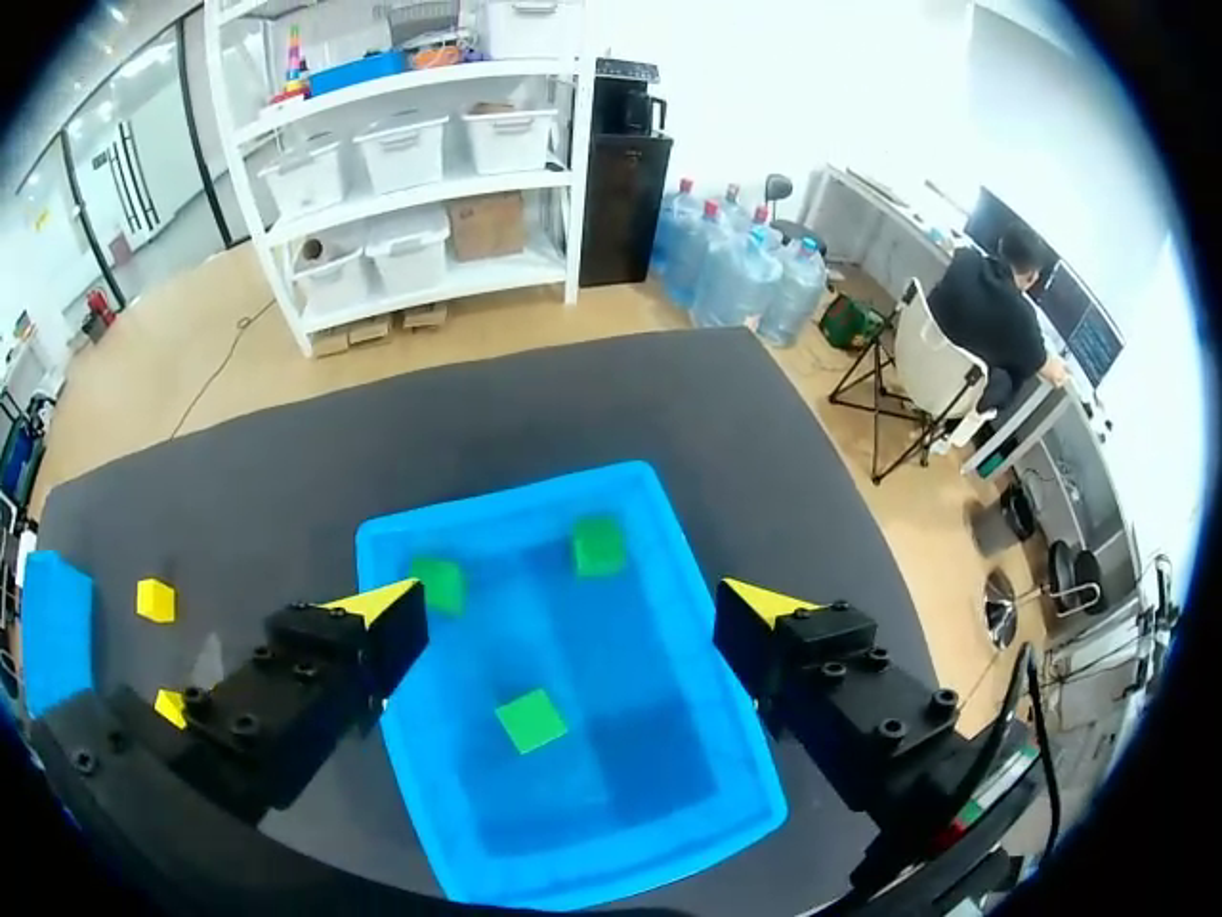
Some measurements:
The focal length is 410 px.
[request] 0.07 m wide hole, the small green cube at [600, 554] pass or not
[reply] Yep.
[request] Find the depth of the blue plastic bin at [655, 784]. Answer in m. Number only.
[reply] 0.180
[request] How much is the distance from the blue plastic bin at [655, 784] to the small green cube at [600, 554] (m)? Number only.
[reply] 0.157
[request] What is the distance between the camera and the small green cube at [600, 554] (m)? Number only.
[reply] 0.236
